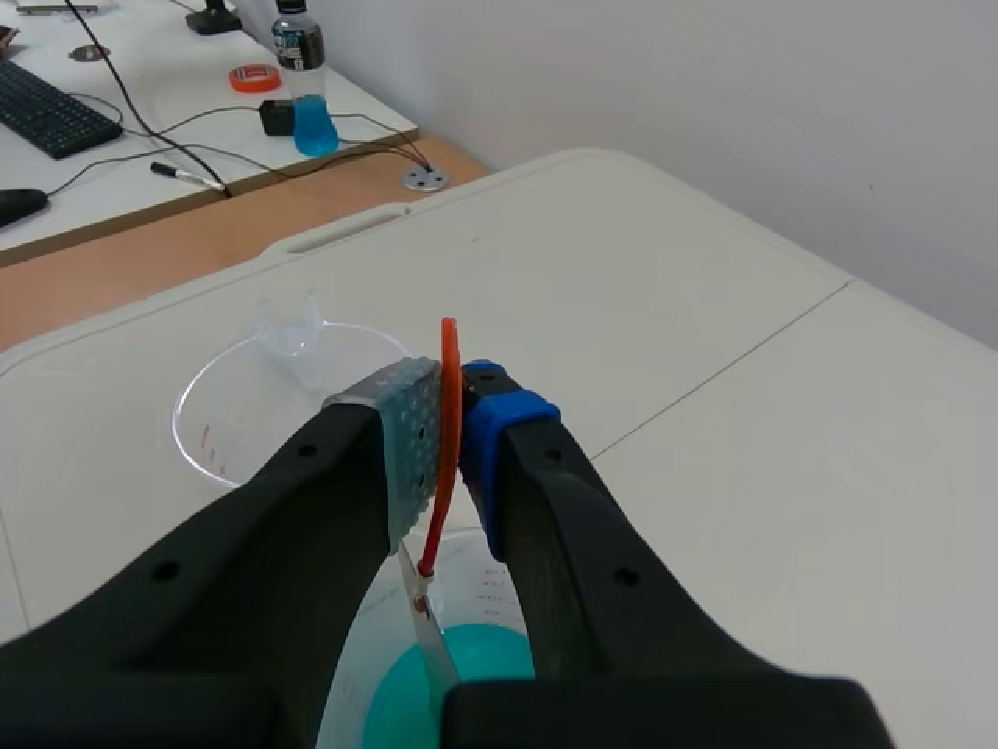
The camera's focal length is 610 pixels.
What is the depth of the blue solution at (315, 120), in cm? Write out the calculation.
Actual span ≈ 8.9 cm
Endpoints: (315, 95), (315, 155)
Apparent span = 155 - 95 = 60 px
Distance = focal length * actual span / apparent span = 610 * 8.9 / 60 = 90.5 cm
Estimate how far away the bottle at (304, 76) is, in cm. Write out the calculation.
Actual span ≈ 5.9 cm
Endpoints: (284, 80), (323, 74)
Apparent span = sqrt((323 - 284)^2 + (80 - 74)^2) = 39 px
Distance = focal length * actual span / apparent span = 610 * 5.9 / 39 = 92.3 cm
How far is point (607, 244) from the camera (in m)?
0.471
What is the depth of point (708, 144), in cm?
66.0
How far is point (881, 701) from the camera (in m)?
0.249
